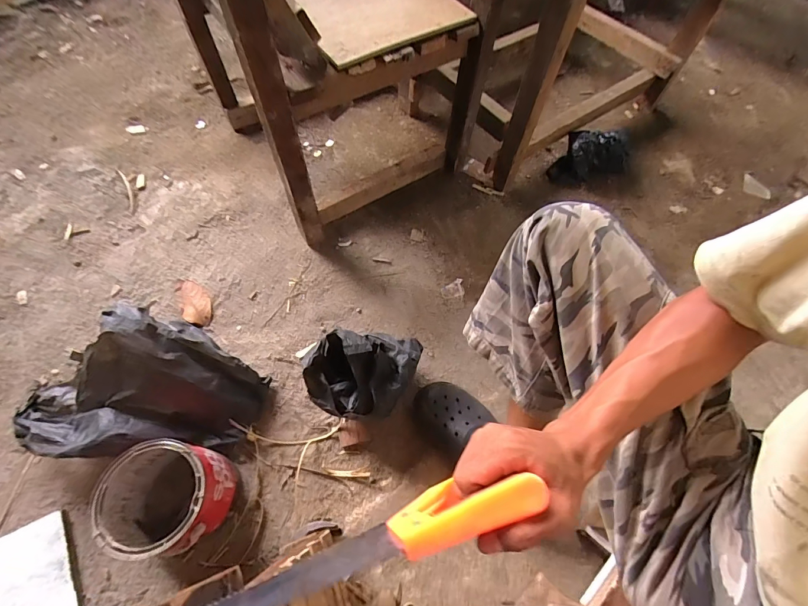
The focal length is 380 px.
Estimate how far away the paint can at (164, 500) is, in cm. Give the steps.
Endpoints: (91, 497), (235, 497)
True size ≈ 23.3 cm
Size in pixels = 235 - 91 = 144 px
Depth = focal length × true size / size in pixels = 380 × 23.3 / 144 = 61.5 cm
